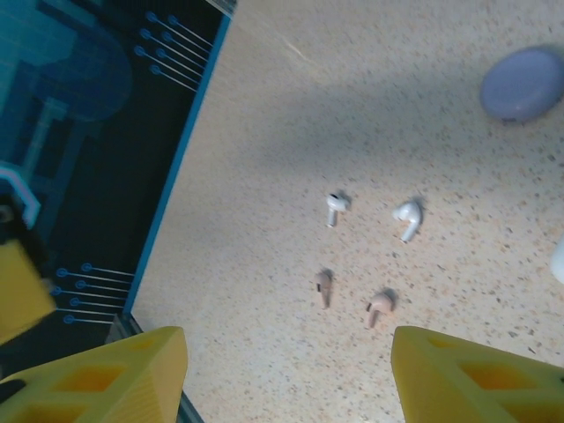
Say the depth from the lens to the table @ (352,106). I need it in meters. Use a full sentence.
The z-distance from the camera to the table @ (352,106) is 0.367 meters.
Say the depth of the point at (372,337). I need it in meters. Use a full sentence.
The z-distance from the camera to the point at (372,337) is 0.276 meters.
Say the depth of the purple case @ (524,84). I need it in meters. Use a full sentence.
The z-distance from the camera to the purple case @ (524,84) is 0.223 meters.
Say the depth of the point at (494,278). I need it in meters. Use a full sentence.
The z-distance from the camera to the point at (494,278) is 0.223 meters.
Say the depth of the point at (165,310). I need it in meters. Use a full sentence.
The z-distance from the camera to the point at (165,310) is 0.566 meters.
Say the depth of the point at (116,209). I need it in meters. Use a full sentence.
The z-distance from the camera to the point at (116,209) is 0.711 meters.
